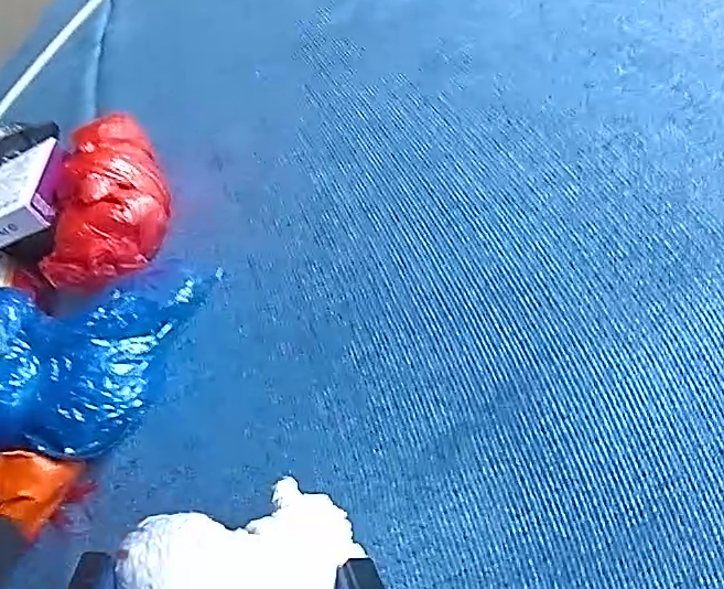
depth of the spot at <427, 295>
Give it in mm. 191 millimeters.
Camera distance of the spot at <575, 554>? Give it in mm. 132 millimeters.
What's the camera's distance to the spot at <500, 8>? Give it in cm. 24.3 centimeters.
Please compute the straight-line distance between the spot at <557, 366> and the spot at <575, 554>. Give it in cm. 4.5 centimeters.
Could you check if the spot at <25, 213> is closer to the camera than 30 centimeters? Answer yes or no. Yes.
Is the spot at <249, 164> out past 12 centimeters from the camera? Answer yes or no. Yes.
